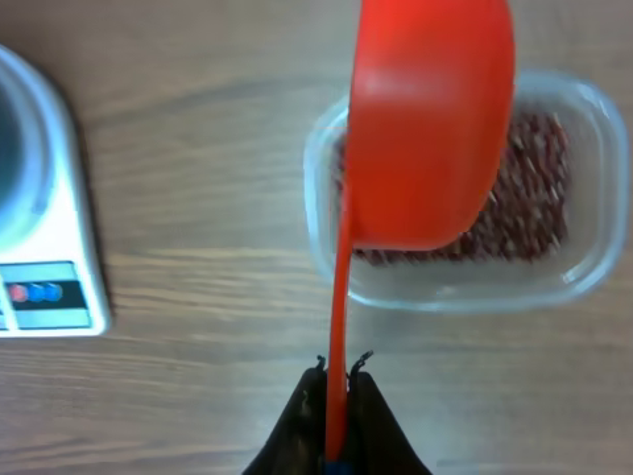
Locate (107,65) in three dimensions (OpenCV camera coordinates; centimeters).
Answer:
(-14.6, -12.1, 31.1)

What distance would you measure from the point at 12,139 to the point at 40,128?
0.020 metres

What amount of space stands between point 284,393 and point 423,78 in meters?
0.293

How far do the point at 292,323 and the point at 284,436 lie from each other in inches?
10.11

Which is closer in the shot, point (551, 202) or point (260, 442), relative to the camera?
point (551, 202)

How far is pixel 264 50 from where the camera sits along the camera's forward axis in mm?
287

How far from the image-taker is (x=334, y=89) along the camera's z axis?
0.925ft

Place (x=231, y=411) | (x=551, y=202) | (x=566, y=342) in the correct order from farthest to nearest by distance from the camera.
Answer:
(x=231, y=411), (x=566, y=342), (x=551, y=202)

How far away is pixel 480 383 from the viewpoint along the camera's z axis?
299 mm

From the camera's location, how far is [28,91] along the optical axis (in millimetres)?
295

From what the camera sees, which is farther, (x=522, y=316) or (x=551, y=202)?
(x=522, y=316)

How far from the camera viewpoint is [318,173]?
0.729ft

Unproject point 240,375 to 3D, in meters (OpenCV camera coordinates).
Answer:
(-0.058, 0.107, 0.336)

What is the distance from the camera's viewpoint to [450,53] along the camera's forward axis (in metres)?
0.086

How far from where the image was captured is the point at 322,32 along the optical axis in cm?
27.7

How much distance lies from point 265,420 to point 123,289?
0.493ft

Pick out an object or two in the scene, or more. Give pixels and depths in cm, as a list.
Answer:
- orange-red plastic scoop (431,119): 8.8 cm

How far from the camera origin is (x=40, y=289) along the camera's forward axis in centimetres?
33.4
